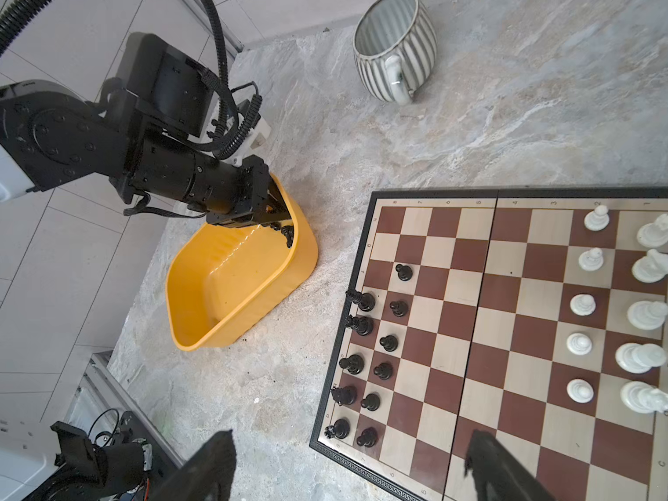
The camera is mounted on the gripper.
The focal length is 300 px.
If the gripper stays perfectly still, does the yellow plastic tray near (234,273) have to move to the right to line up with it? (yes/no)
Yes
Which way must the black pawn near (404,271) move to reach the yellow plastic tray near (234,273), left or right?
Left
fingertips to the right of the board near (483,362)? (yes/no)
No
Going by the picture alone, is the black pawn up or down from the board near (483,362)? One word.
Up
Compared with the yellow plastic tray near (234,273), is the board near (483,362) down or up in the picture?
Down
